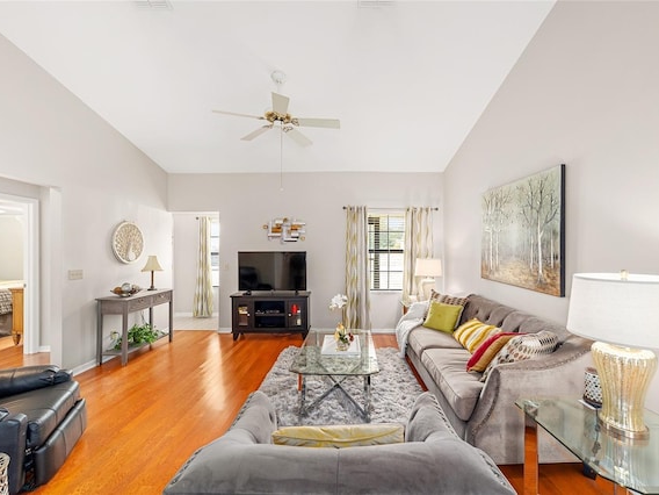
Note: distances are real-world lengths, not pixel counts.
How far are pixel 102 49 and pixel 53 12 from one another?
1.29 feet

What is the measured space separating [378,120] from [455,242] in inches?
88.0

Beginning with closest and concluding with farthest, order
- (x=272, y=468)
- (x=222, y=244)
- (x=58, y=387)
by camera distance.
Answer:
(x=272, y=468), (x=58, y=387), (x=222, y=244)

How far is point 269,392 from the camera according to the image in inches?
127

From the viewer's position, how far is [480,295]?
407cm

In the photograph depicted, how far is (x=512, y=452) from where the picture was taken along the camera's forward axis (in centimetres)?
205

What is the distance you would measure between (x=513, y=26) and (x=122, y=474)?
4600 millimetres

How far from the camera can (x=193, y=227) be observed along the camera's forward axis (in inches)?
283

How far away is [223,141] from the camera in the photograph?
4804 millimetres

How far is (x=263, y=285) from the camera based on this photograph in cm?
538

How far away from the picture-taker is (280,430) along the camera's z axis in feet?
3.94

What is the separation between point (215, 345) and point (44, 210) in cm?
285

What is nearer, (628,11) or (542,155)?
(628,11)

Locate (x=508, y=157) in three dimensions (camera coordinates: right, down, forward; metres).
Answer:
(1.94, -0.97, 3.39)

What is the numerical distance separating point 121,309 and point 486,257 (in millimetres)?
4612

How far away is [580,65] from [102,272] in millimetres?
5584

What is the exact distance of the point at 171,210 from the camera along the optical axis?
5.81 meters

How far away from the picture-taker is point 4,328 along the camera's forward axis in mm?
5140

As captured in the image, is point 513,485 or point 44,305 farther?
point 44,305

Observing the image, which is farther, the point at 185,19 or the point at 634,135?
the point at 185,19

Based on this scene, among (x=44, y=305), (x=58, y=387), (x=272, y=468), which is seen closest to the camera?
(x=272, y=468)

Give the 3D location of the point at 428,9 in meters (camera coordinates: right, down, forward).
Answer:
(0.84, -1.99, 2.66)

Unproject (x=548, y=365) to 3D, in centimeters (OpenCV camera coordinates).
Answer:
(142, 76, 203)
